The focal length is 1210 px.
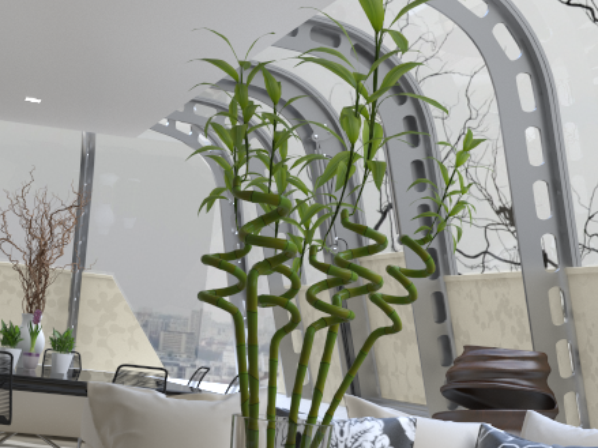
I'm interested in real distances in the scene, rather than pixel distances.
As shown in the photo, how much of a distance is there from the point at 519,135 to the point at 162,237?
652cm

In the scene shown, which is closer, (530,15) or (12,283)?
(530,15)

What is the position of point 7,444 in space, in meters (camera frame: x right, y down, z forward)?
(-2.67, 2.03, 11.13)

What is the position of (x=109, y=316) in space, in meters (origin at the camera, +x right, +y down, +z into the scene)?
(-1.95, 0.97, 12.59)

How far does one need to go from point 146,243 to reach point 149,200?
44cm

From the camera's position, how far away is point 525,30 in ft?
21.6

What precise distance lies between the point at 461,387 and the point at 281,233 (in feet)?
19.2

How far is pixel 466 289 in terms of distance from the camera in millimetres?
7753

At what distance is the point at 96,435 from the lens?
412 cm

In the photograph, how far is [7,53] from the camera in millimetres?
8395

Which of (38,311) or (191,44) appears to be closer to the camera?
(191,44)

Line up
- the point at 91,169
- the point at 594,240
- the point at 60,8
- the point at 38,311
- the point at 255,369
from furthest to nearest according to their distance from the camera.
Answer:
the point at 91,169 > the point at 38,311 > the point at 60,8 > the point at 594,240 > the point at 255,369

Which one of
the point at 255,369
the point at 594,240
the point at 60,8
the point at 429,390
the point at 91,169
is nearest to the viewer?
the point at 255,369

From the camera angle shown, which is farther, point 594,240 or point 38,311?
point 38,311

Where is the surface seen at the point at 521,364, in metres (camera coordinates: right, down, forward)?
(1.04, 0.65, 5.56)

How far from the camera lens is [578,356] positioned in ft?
21.7

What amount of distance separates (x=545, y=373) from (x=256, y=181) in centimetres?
327

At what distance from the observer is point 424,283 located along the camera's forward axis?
8033 mm

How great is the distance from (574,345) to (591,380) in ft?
0.78

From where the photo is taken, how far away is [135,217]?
12492mm

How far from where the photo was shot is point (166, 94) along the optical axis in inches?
357

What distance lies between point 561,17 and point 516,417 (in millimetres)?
2142

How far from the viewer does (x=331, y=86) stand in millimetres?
9081
